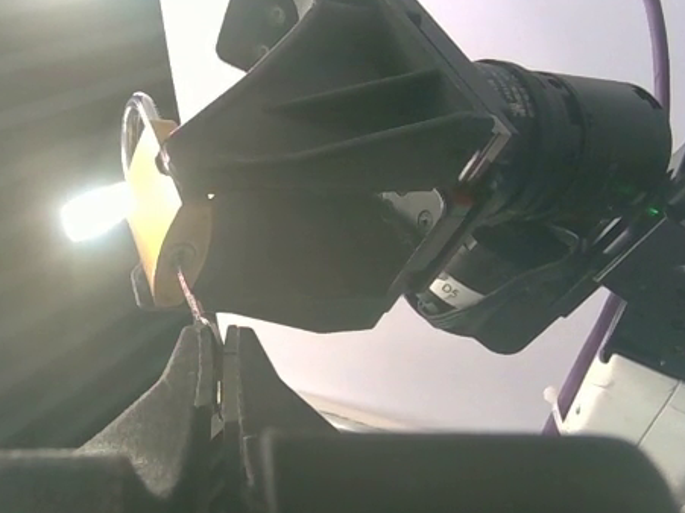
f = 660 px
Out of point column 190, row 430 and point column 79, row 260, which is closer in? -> point column 190, row 430
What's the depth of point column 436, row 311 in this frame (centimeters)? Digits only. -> 30.7
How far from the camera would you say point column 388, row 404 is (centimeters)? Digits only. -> 85.8
